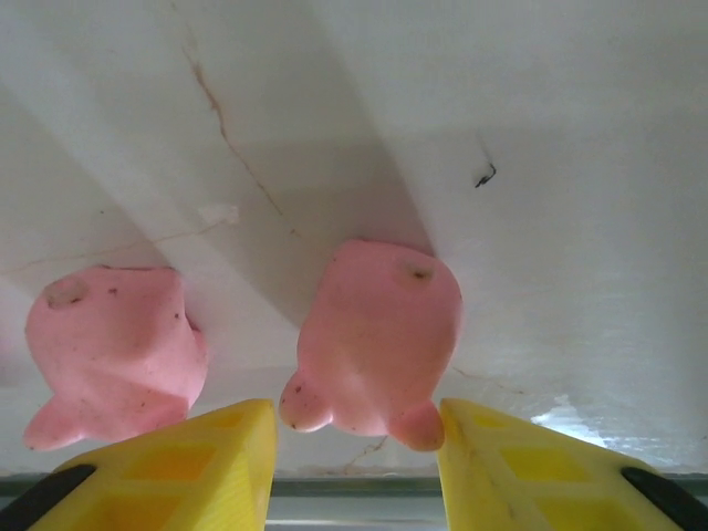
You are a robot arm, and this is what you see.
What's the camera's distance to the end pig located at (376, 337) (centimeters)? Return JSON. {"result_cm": 7.9}
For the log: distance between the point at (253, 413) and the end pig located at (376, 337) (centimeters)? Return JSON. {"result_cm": 2.8}
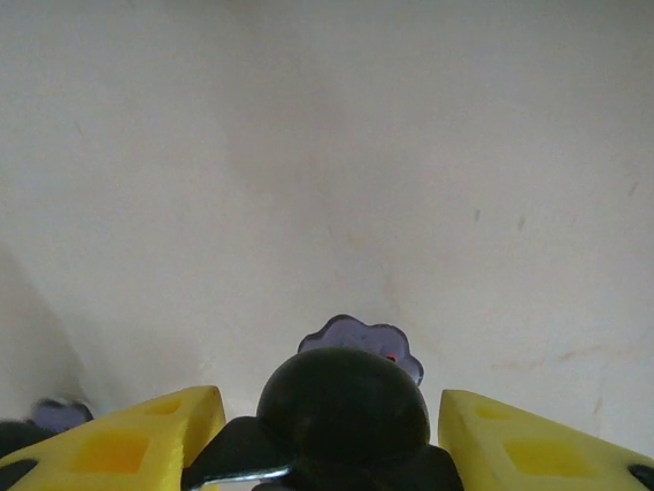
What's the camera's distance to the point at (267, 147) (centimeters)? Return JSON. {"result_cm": 14.4}
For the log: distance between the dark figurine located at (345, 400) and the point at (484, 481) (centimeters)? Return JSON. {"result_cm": 2.9}
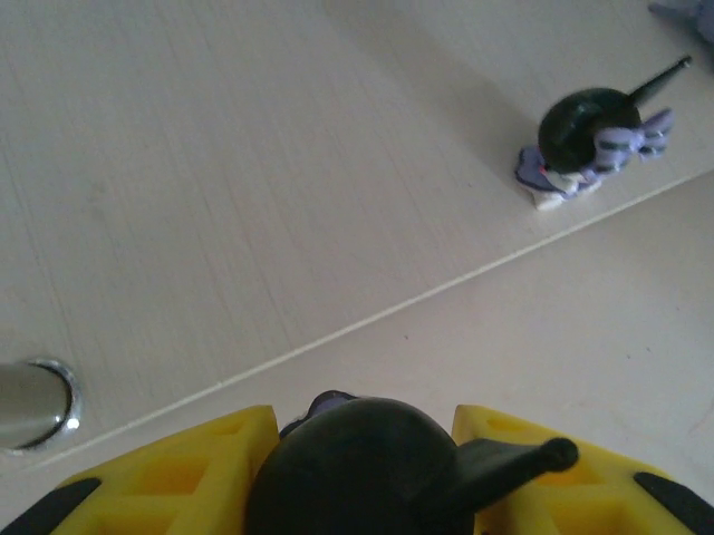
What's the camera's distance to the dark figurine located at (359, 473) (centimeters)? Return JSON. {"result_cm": 6.9}
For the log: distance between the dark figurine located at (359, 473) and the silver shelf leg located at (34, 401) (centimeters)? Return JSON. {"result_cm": 11.1}
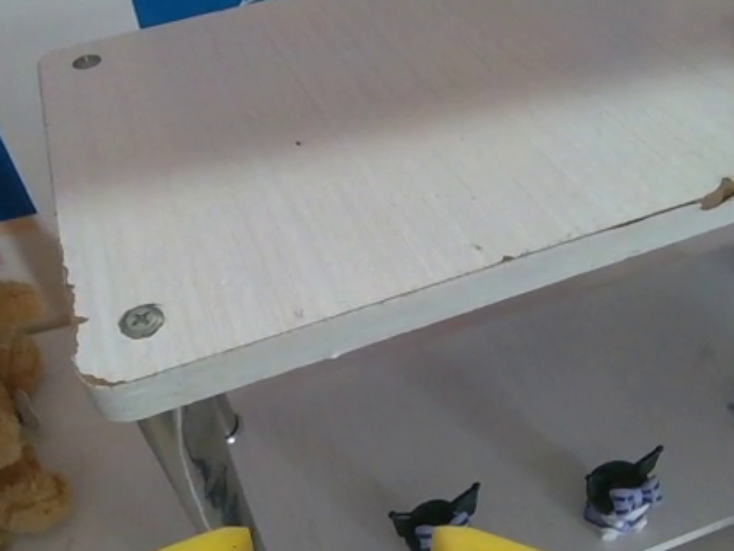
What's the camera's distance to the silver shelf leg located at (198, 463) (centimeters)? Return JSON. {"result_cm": 22.0}
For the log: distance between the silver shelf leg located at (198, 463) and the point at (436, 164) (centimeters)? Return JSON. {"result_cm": 12.2}
